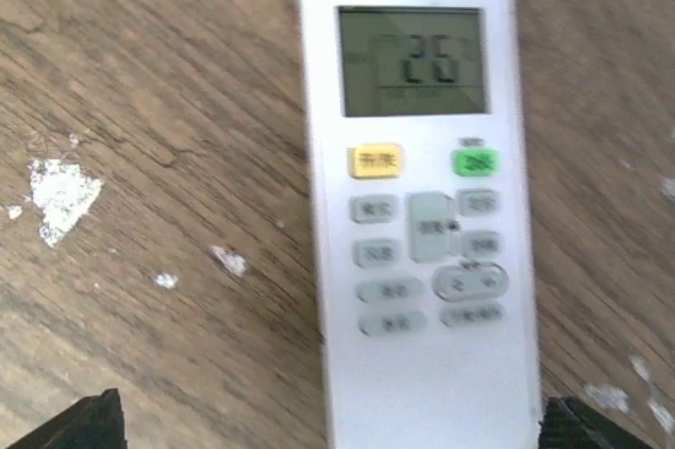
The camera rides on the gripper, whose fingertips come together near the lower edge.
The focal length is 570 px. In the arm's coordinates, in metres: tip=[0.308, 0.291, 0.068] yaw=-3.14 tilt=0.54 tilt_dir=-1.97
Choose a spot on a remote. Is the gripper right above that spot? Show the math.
Remote: pixel (407, 26)
Where the gripper would land: (298, 371)
Gap right in the image ≈ 0.024 m
Gap up in the image ≈ 0.086 m
Image right, in the arm's axes = (cos(yaw), sin(yaw)) = (cos(-3.14), sin(-3.14)) = (-1.000, -0.002)
Image up, in the arm's axes = (-sin(yaw), cos(yaw)) = (0.002, -1.000)
Move = gap right · image right + gap up · image up = 0.024 · (-1.000, -0.002) + 0.086 · (0.002, -1.000) = (-0.024, -0.086) m
New position = tip + move = (0.308, 0.291) + (-0.024, -0.086) = (0.284, 0.205) m
Distance to move = √((-0.024)² + (-0.086)²) = 0.089 m
Lined up (within 0.02 m)? 0.089 ≥ 0.02, so no
